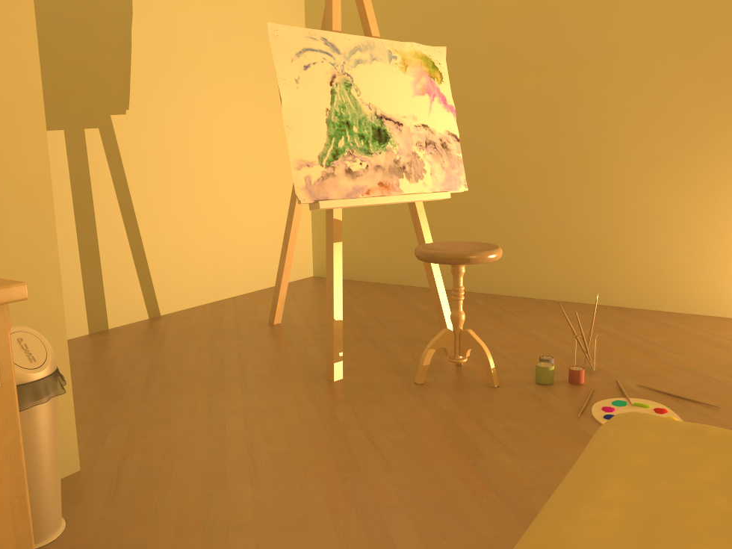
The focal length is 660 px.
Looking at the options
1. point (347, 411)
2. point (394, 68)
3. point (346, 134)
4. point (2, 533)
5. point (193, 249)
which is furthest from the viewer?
point (193, 249)

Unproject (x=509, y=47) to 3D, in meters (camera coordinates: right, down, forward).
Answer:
(0.89, -1.40, 4.10)

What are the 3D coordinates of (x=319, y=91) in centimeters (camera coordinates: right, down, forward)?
(-19, -76, 273)

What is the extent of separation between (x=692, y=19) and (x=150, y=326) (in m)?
3.39

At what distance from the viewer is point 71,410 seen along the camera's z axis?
194cm

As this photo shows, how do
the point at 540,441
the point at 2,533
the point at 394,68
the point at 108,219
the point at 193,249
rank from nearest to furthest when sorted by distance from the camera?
the point at 2,533 → the point at 540,441 → the point at 394,68 → the point at 108,219 → the point at 193,249

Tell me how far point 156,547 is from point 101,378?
4.65 feet

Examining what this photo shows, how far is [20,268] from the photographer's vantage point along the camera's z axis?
70.0 inches

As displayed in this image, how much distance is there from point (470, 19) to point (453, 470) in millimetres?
3177

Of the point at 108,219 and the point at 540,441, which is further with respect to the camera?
the point at 108,219

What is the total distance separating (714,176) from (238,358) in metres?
2.70

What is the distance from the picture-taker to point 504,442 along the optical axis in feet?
6.98

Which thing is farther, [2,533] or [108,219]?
[108,219]

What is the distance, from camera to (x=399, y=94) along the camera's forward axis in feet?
9.99

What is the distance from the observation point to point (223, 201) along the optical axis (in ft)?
14.2

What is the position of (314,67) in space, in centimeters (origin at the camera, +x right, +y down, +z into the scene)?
(-21, -85, 273)

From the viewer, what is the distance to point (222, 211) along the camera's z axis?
4.33 meters

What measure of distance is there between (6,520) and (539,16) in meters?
3.85

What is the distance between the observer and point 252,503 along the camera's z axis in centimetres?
177

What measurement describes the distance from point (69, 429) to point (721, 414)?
7.04 feet

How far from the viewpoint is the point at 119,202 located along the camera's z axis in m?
3.66

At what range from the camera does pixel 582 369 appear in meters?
2.65

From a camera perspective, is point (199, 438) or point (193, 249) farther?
point (193, 249)
